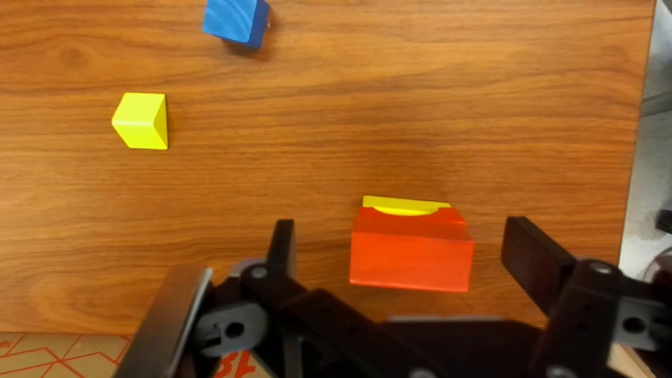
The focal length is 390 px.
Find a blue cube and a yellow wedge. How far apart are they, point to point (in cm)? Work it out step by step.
Blue cube: pixel (236, 20), depth ≈ 23.6 cm
Yellow wedge: pixel (139, 121), depth ≈ 26.2 cm
Gap in the image plane ≈ 9.2 cm
Depth gap = 26.2 − 23.6 = 2.6 cm
Straight-line distance = √(gap in the image plane² + depth gap²) = √(9.2² + 2.6²) = 9.6 cm
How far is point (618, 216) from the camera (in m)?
0.275
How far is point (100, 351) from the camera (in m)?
0.334
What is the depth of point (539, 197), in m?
0.276
